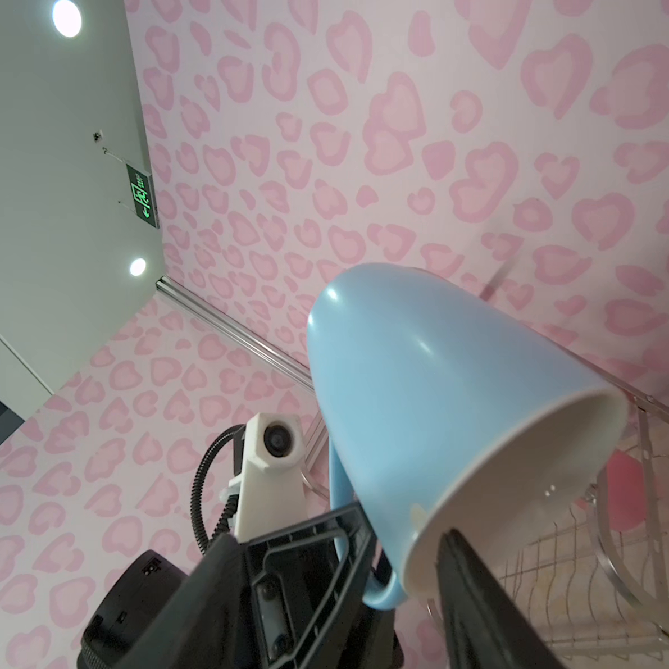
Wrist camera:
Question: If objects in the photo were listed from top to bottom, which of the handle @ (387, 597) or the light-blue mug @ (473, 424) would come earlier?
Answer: the light-blue mug

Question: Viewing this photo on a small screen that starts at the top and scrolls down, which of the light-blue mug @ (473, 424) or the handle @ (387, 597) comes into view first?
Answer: the light-blue mug

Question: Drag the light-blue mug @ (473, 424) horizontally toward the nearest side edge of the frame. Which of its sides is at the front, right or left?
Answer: right

